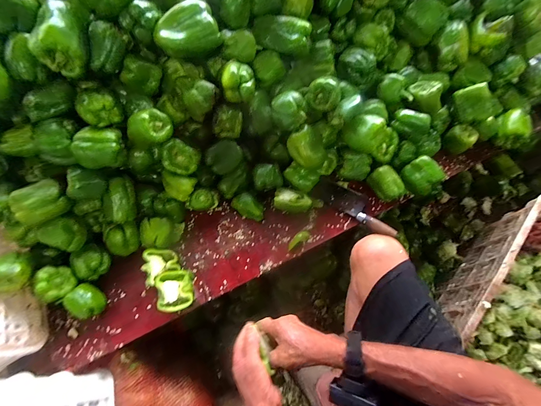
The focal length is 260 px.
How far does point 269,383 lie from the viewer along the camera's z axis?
1.301ft

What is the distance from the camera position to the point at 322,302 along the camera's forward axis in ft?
2.550

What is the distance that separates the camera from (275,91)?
2.029 ft

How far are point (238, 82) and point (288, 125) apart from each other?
0.436 ft

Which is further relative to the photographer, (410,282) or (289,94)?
(289,94)

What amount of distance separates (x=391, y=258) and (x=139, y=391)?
579 mm

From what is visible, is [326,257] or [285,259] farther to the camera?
[326,257]

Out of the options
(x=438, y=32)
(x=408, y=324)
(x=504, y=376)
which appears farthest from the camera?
(x=438, y=32)

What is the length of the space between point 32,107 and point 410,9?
2.799 feet

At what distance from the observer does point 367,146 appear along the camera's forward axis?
1.909 feet

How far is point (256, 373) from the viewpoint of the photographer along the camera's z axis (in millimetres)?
395

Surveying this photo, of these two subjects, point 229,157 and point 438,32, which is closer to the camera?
point 229,157

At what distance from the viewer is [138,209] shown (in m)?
0.572

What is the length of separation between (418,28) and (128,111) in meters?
0.730

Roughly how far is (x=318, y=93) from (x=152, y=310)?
0.590 metres

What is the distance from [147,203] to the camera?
22.88 inches

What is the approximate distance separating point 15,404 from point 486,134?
1.047m

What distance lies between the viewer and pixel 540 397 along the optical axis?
0.289 metres

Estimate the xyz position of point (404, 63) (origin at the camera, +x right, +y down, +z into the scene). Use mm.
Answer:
(364, -378, 697)

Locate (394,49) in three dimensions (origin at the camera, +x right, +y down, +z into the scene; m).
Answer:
(0.325, -0.402, 0.675)

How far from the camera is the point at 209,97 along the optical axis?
20.54 inches

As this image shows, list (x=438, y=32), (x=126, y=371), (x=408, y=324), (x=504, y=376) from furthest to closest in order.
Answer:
(x=438, y=32), (x=126, y=371), (x=408, y=324), (x=504, y=376)

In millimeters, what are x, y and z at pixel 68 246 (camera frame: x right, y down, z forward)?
(-400, 85, 509)
